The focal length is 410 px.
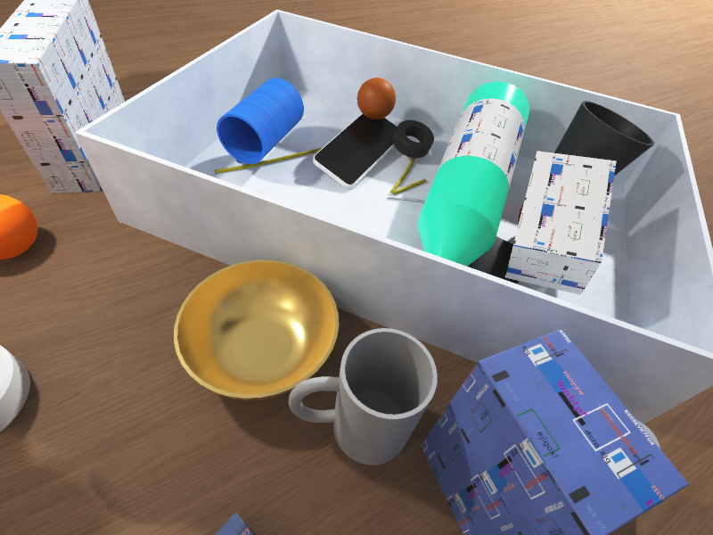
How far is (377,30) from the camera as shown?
3.075ft

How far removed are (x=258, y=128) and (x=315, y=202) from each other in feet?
0.378

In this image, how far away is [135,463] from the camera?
1.081 ft

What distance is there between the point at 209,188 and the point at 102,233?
7.49 inches

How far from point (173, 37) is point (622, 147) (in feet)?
2.702

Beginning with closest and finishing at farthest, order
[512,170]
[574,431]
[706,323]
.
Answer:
[574,431], [706,323], [512,170]

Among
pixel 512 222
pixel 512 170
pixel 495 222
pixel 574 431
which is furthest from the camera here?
pixel 512 222

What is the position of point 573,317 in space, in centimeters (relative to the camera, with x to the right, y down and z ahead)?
(17.1, 4.0, 32.3)

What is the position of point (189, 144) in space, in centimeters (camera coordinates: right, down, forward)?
(-22.7, -16.8, 55.8)

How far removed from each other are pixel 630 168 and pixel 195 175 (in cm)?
60.4

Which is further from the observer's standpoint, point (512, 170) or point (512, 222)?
point (512, 222)

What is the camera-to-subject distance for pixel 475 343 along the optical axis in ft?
1.294

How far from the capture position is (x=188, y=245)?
18.54 inches

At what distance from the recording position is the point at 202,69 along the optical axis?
0.531 metres

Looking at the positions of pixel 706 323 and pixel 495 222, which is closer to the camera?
pixel 706 323

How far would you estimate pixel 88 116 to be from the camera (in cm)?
50.8

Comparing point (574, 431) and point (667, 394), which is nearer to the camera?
point (574, 431)

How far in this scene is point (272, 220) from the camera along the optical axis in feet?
1.250

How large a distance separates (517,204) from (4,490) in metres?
0.616

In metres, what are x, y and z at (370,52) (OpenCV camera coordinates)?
(0.021, -0.333, 0.635)

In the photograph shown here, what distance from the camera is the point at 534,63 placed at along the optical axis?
2.948 feet

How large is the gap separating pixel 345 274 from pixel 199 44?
2.241 feet

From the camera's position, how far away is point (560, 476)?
199 mm
